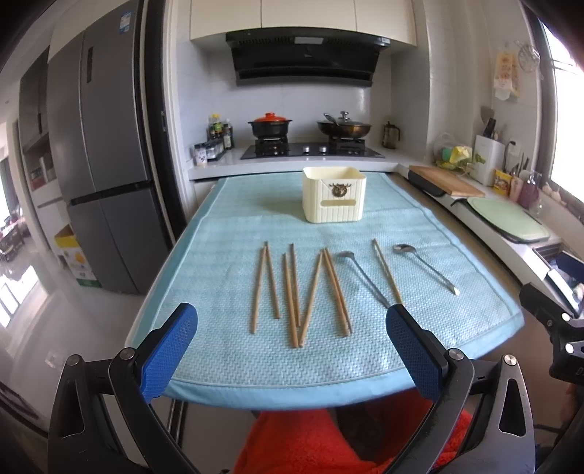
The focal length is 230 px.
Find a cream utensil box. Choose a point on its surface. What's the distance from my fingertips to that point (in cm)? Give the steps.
Where the fingertips would meet: pixel (289, 300), depth ≈ 13.1 cm
Cream utensil box: pixel (333, 191), depth ≈ 55.7 cm
Ahead = object depth − fingertip depth = 55.7 − 13.1 = 42.6 cm
Right of the fingertips ≈ 11.0 cm
Down from the fingertips ≈ -16.1 cm
Distance = √(ahead² + right² + down²) = √(42.6² + 11.0² + (-16.1)²) = 46.9 cm
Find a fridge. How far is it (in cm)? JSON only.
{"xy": [126, 231], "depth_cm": 104.2}
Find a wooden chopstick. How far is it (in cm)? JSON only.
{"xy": [315, 280], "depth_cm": 41.6}
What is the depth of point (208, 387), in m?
0.250
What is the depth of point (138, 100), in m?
0.687
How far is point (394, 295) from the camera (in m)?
0.377
